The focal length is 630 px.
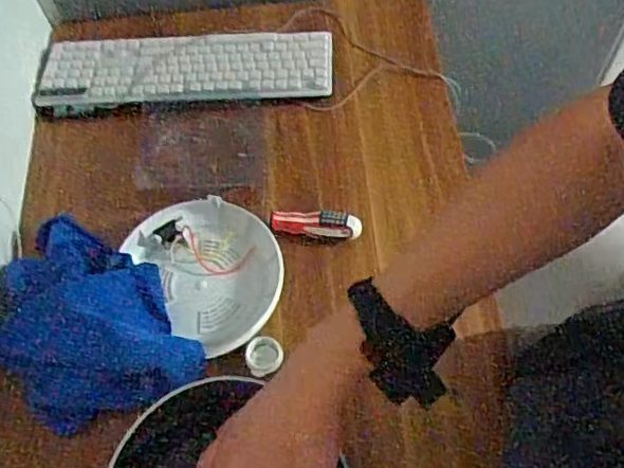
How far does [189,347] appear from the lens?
719 millimetres

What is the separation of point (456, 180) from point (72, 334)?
0.560 m

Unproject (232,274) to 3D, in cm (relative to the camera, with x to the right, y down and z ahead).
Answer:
(-10.0, 5.1, 78.8)

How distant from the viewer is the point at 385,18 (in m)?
1.066

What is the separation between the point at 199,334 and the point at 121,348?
9.2 centimetres

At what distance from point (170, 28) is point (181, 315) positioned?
22.52 inches

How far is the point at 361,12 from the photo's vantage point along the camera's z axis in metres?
1.051

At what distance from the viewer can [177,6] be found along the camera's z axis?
1063 millimetres

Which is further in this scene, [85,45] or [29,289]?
[85,45]

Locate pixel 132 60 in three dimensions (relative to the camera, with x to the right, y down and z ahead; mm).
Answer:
(-284, -274, 994)

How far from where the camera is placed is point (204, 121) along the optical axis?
956mm

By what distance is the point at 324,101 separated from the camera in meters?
0.922

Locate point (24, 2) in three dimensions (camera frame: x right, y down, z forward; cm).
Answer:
(-49.6, -39.9, 108.4)

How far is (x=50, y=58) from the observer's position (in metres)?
1.020

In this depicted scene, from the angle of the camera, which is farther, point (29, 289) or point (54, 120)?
point (54, 120)

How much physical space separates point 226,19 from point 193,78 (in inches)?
7.12

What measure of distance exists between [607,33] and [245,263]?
935mm

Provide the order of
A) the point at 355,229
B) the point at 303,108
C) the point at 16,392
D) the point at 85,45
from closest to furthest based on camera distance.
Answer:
the point at 16,392 < the point at 355,229 < the point at 303,108 < the point at 85,45

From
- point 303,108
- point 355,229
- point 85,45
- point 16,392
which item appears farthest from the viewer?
point 85,45

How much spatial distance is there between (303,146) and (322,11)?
0.258 metres

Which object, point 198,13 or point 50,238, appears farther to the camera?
point 198,13

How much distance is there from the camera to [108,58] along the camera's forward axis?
39.45 inches

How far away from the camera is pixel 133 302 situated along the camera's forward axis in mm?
719
